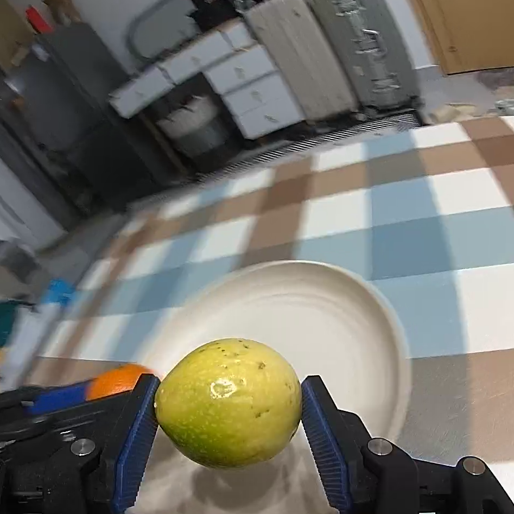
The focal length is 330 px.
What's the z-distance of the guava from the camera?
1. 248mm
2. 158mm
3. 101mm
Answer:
3. 101mm
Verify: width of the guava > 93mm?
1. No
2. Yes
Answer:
1. No
